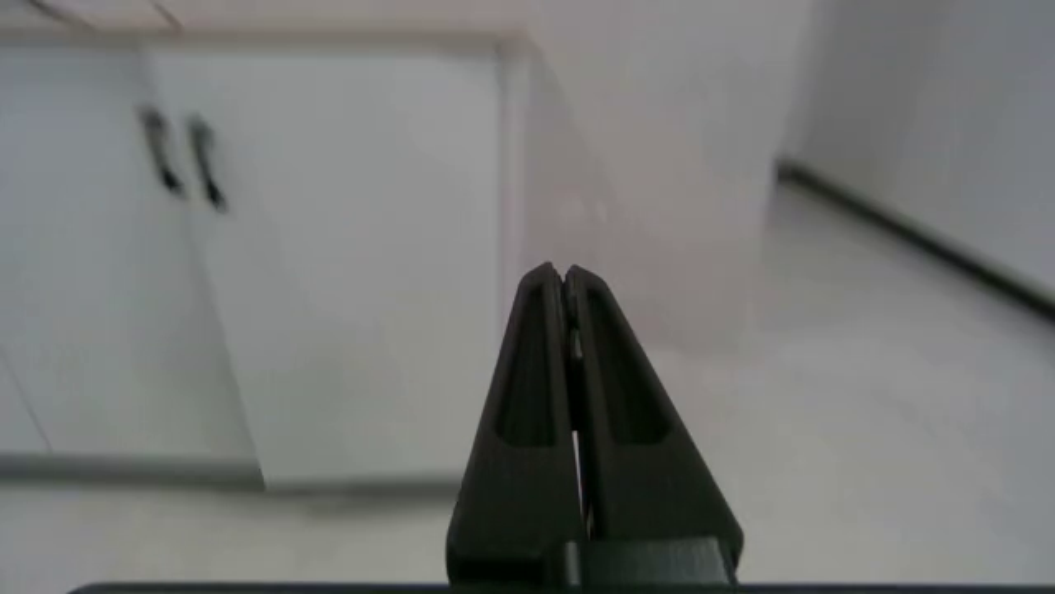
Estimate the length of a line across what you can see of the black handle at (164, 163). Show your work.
Actual size: about 10.7 cm
Endpoints: (149, 108), (173, 194)
Apparent size = sqrt((173 - 149)^2 + (194 - 108)^2) = 89 px
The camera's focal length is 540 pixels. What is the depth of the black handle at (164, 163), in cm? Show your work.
Depth = focal length * actual size / apparent size = 540 * 10.7 / 89 = 64.9 cm
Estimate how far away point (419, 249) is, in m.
0.720
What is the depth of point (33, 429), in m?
0.908
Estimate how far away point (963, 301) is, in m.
1.582
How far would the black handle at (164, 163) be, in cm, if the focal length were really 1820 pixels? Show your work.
Depth = focal length * actual size / apparent size = 1820 * 10.7 / 89 = 218.8 cm
